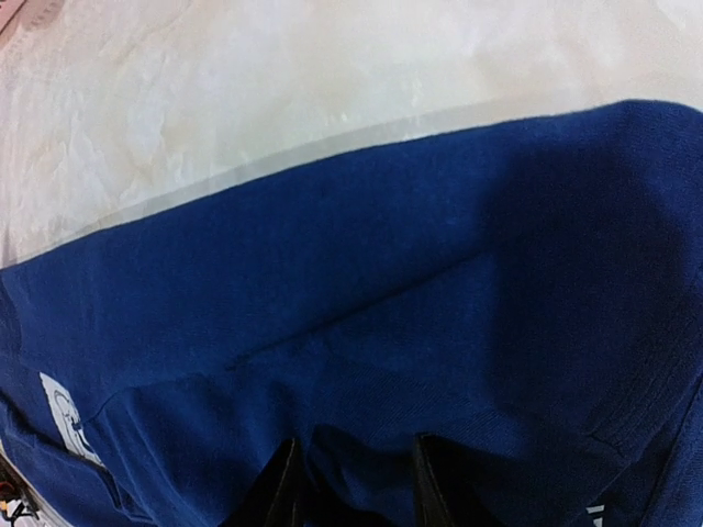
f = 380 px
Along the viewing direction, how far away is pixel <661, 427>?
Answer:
about 6.1 cm
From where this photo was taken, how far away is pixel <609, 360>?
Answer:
about 7.3 cm
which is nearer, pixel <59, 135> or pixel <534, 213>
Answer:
pixel <534, 213>
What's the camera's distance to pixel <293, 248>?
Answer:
about 10.6 cm
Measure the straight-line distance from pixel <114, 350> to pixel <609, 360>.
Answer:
about 18.7 cm
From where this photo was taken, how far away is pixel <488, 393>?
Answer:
about 8.5 cm
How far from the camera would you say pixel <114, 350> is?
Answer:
about 14.6 cm
